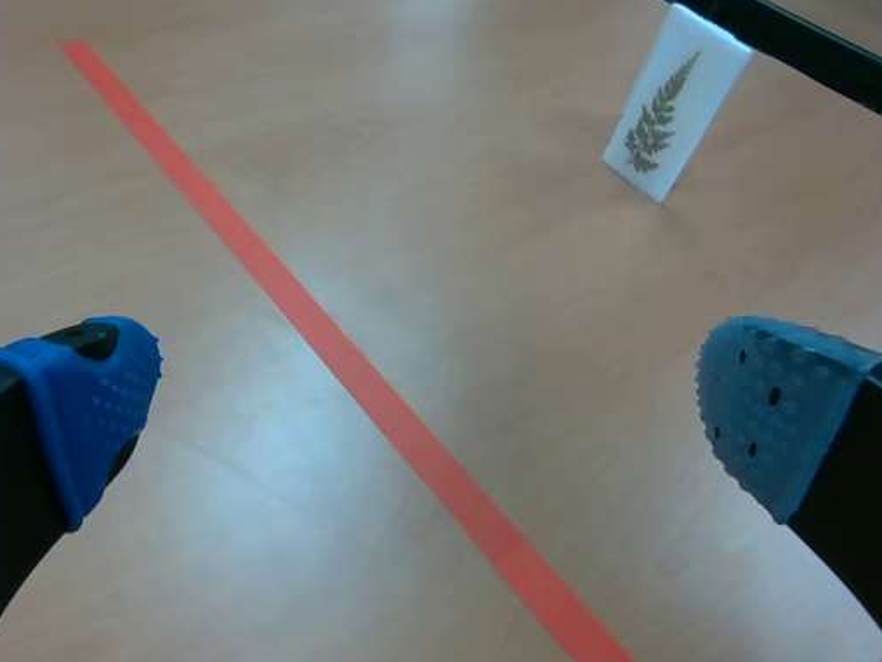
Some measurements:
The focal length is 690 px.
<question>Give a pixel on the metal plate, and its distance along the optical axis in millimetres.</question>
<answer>No metal plate in view, so I can't say.</answer>
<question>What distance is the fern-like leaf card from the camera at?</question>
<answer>451 mm</answer>
